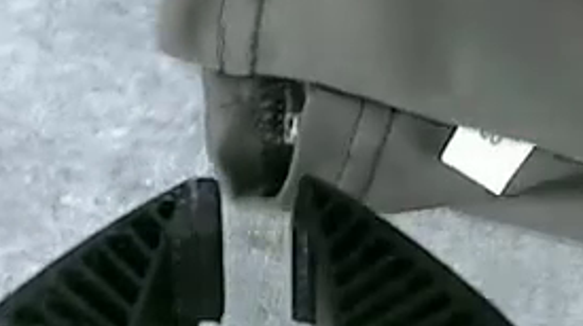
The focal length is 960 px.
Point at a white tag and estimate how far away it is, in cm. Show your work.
Position in the image: (486, 157)
Edge pixels: (470, 179), (496, 135)
Apparent size = √((496 − 470)² + (179 − 135)²) = 51 px
True size ≈ 1.1 cm
Distance from the camera = focal length × true size / apparent size = 960 × 1.1 / 51 = 20.7 cm
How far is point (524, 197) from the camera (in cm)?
20.9
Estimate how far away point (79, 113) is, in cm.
20.1
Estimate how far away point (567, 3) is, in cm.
19.3
